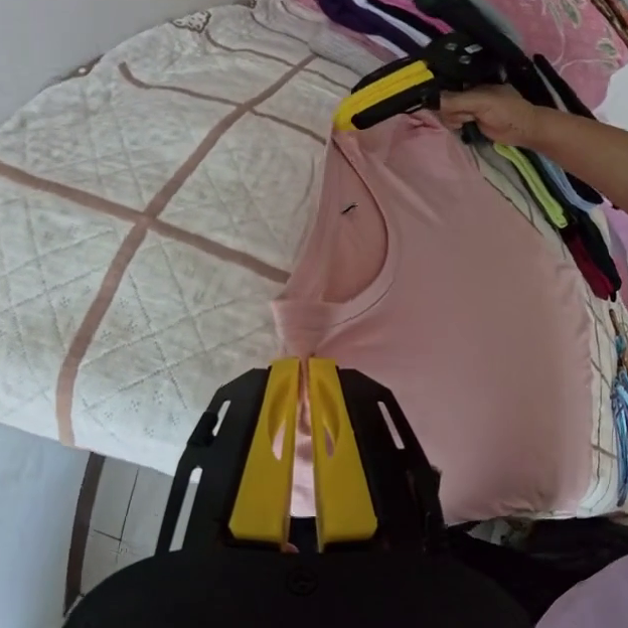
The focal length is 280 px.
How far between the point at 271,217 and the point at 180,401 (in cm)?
18.4

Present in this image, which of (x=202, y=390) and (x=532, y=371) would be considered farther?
(x=532, y=371)

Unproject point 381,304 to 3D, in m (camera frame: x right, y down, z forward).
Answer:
(0.065, -0.010, 0.268)

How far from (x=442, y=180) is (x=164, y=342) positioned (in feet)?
1.442

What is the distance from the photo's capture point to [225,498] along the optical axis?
58mm

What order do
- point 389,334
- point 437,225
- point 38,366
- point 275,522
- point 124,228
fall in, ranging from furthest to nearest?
point 437,225
point 389,334
point 124,228
point 38,366
point 275,522

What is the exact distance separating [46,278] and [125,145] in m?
0.158

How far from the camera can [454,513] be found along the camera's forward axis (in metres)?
0.261

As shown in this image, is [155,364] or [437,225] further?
[437,225]

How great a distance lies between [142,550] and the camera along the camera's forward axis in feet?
2.239

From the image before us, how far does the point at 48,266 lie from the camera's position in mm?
157

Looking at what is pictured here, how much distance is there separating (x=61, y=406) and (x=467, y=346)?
39.7 cm

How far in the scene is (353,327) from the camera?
0.248 meters

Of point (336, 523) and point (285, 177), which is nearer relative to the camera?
point (336, 523)

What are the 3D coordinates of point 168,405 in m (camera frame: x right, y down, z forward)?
(-0.102, 0.061, 0.174)

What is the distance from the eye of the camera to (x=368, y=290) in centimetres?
26.6

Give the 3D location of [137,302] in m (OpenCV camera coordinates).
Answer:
(-0.131, -0.013, 0.187)

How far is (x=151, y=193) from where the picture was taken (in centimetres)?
21.8

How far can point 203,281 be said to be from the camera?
0.702 ft

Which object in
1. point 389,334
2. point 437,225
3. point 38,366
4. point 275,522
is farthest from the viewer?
point 437,225

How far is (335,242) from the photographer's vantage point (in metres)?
0.273

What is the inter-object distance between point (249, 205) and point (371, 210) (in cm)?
13.6

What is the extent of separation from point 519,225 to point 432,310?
405mm
